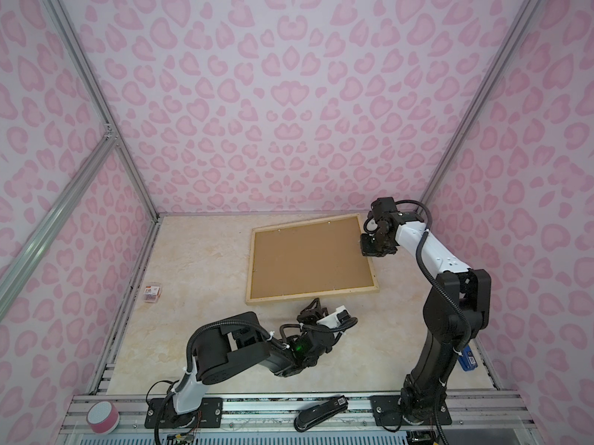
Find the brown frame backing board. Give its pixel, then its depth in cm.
(326, 256), 106.7 cm
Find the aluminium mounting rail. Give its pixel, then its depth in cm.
(382, 418), 73.6 cm
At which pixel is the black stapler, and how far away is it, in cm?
(311, 415), 69.2 cm
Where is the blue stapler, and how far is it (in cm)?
(467, 361), 80.4 cm
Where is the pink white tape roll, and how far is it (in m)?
(103, 417), 0.690 m
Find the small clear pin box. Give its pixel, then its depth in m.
(152, 293), 0.967 m
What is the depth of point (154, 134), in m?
0.98
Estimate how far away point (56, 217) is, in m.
0.68
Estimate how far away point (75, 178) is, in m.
0.77
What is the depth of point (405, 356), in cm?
84.8
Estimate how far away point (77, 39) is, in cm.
74.7
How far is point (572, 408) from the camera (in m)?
0.65
